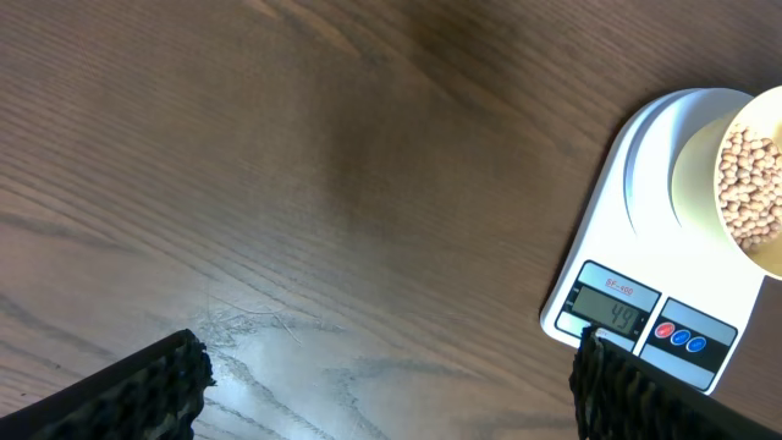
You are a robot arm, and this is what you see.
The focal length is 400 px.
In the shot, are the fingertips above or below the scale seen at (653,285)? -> below
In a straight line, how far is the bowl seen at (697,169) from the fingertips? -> 24.6 cm
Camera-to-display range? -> 28.5 cm
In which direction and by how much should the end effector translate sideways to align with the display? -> right by 15.4 cm
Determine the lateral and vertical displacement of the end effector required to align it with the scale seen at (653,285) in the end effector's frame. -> right by 18.9 cm; down by 9.6 cm
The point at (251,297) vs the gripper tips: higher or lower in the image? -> higher
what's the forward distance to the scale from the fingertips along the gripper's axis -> 16.7 cm
